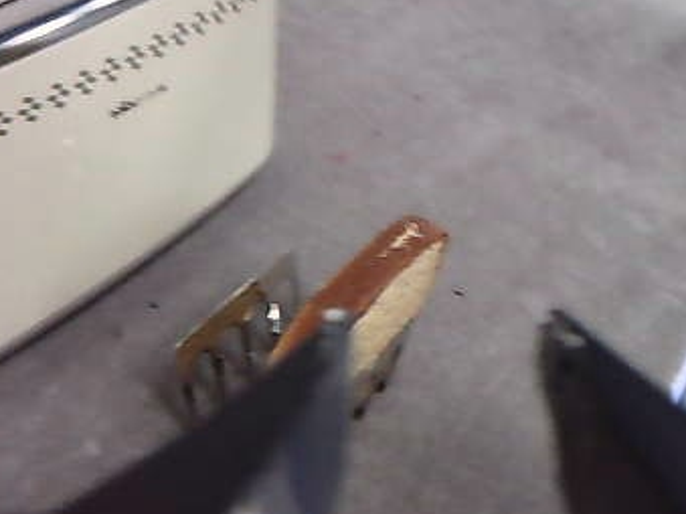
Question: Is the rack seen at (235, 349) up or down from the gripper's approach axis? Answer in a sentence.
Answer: For pointing at the rack seen at (235, 349), the required vertical shift in the gripper's own frame is down.

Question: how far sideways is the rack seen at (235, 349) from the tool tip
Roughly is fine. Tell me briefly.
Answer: Should be 11 centimeters left.

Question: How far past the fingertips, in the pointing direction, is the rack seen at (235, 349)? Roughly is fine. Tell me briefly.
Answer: 30 centimeters ahead.

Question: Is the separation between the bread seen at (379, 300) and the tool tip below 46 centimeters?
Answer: yes

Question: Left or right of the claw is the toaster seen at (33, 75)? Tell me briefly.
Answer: Easy: left.

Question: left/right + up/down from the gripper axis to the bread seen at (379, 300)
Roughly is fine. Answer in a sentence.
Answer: To line the gripper up with the bread seen at (379, 300) in its own frame, it should move 3 centimeters left and 10 centimeters down.

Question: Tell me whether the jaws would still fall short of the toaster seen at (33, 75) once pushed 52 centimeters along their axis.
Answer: no

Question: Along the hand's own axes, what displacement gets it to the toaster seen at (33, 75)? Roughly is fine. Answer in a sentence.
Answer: Move 17 centimeters left, 3 centimeters down and 25 centimeters forward.

